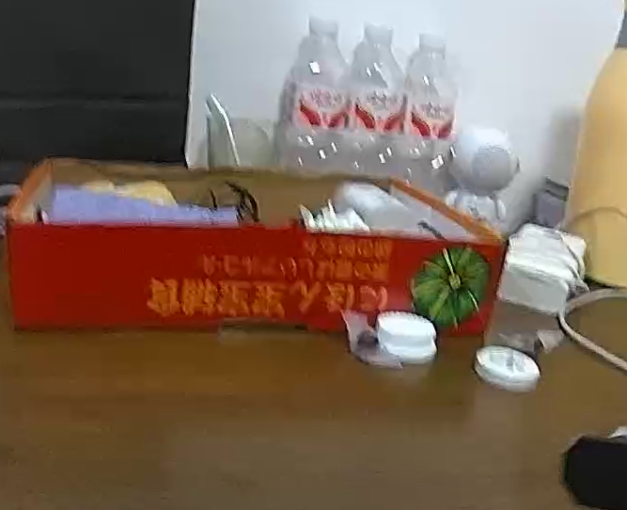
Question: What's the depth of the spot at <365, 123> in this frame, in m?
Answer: Close to 0.752 metres.

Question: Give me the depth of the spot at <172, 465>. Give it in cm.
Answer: Approximately 28.9 centimetres.

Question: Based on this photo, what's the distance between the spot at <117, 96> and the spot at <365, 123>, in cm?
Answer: Just about 26.4 centimetres.

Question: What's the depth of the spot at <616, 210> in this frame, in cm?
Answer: The spot at <616, 210> sits about 66.8 centimetres away.

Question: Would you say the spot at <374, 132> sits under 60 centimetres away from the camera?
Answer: No.

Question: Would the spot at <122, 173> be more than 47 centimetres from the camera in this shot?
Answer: Yes.

